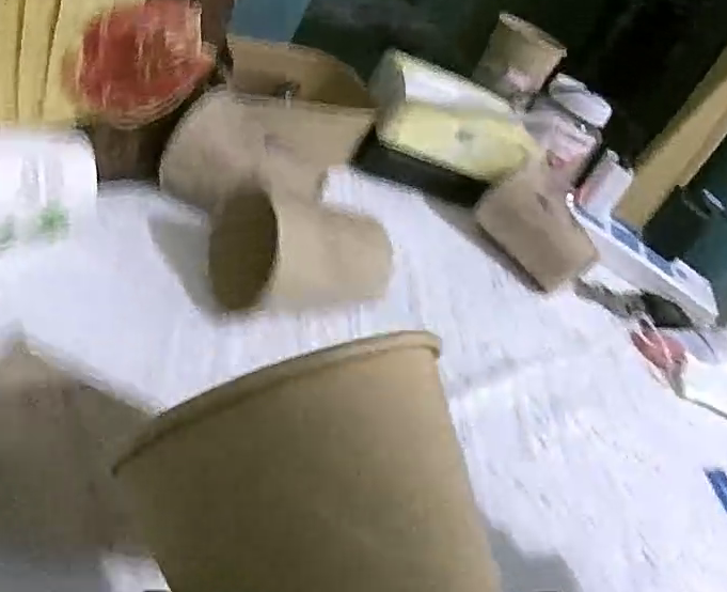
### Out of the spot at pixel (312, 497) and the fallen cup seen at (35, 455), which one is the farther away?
Looks like the fallen cup seen at (35, 455).

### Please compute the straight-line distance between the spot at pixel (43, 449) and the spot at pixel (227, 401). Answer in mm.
roughly 121 mm

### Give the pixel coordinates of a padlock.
This image doesn't seem to have a padlock in it.

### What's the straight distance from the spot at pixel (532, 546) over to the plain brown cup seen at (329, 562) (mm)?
Approximately 253 mm.

